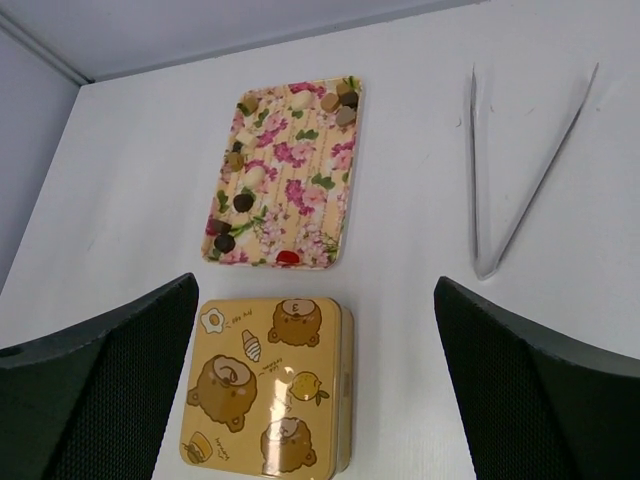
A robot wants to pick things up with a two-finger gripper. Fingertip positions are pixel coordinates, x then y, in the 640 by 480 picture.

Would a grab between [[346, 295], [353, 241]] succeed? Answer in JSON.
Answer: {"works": false, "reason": "misses"}

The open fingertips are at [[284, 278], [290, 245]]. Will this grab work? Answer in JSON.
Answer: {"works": true}

